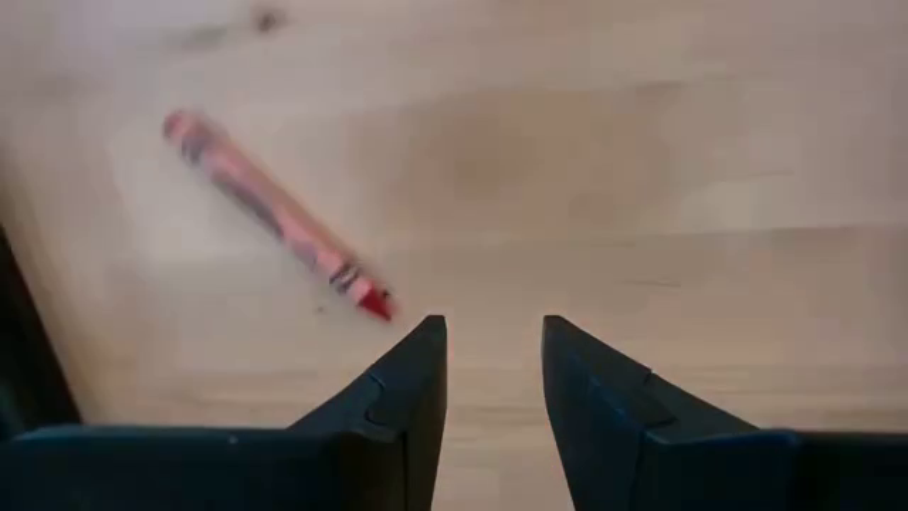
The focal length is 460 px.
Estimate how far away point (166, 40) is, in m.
0.137
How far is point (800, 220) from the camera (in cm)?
13.4
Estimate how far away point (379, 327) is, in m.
0.162
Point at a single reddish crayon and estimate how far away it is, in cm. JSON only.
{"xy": [277, 217], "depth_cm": 15.2}
